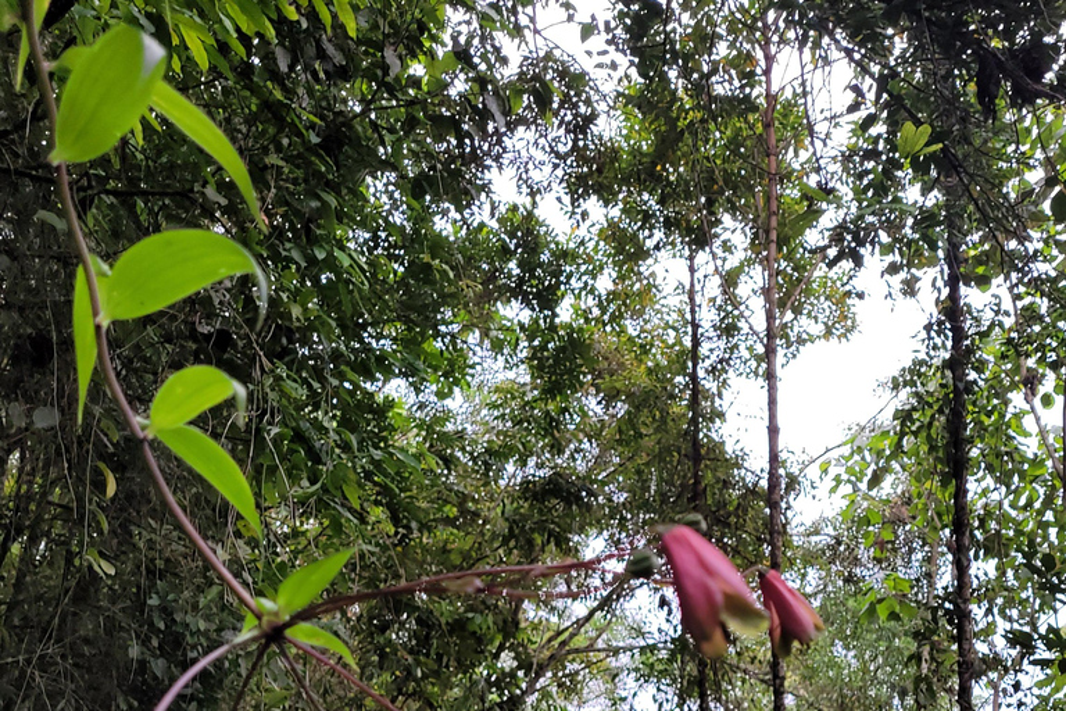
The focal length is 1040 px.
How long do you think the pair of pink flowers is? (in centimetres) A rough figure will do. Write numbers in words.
four centimetres
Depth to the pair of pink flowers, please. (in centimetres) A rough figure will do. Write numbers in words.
twenty-five centimetres
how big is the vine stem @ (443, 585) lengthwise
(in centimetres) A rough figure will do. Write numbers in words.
nine centimetres
